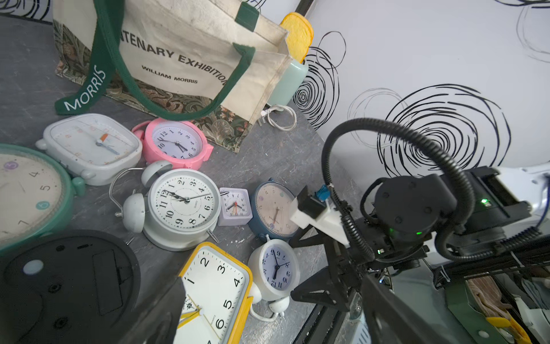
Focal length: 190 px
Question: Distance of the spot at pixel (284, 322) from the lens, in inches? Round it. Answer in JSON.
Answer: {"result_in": 13}

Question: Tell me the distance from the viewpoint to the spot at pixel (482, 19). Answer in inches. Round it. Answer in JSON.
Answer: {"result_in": 19}

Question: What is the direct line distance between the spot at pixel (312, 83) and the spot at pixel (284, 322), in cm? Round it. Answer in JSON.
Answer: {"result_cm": 78}

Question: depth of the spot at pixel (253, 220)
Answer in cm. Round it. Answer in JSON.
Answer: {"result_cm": 37}

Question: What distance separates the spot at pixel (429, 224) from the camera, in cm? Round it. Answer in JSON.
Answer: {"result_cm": 18}

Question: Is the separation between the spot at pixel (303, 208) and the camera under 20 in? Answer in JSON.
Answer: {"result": true}

